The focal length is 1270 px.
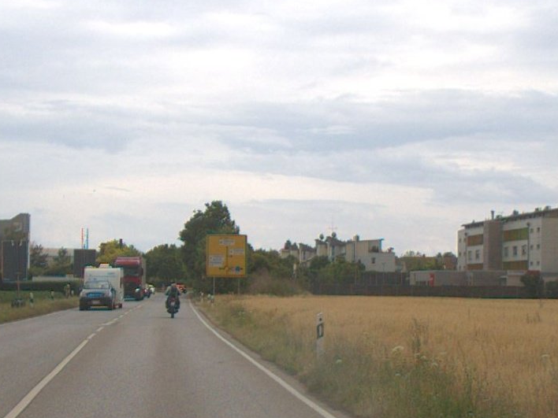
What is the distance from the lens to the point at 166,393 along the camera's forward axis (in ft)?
58.7

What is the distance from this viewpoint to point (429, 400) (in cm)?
1410

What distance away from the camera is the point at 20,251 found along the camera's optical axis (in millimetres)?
64004

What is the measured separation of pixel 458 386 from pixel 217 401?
4287 mm

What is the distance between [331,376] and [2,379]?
201 inches

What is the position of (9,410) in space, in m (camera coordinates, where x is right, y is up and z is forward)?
(-3.18, -2.27, 14.78)

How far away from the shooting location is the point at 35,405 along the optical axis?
608 inches

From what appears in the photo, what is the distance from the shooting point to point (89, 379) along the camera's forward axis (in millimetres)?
19908

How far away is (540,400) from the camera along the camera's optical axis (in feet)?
41.8

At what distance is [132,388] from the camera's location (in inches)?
731

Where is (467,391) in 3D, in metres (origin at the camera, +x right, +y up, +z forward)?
(2.00, -1.85, 13.62)

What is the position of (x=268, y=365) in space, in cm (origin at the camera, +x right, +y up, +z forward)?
(-21, -296, 2512)

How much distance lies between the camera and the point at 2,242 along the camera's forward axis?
63.9 m

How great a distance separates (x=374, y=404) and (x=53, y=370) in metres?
7.58

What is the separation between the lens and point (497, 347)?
18785mm

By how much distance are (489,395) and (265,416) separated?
9.88 ft
